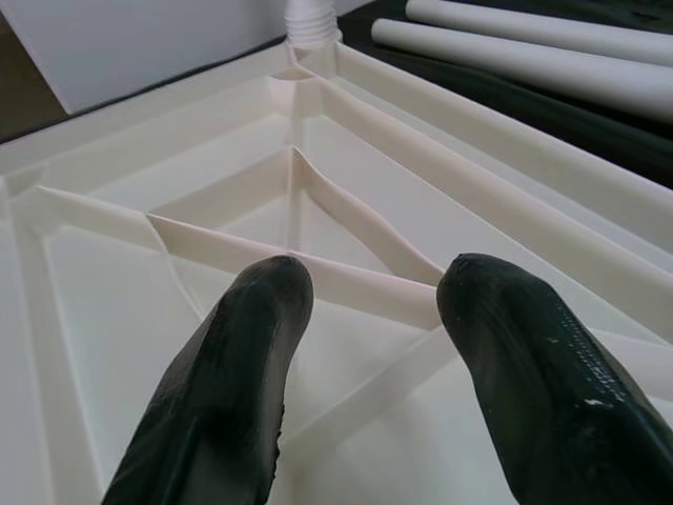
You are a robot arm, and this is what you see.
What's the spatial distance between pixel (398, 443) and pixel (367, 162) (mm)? Roughly 155 millimeters.
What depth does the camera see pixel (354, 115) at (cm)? Approximately 26.7 centimeters.
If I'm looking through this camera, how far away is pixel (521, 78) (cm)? Its depth is about 30.4 centimeters.
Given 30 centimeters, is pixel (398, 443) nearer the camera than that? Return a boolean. true
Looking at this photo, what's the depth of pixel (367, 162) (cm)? Close to 24.5 centimeters.
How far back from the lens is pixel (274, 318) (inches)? Depth: 2.9 inches.
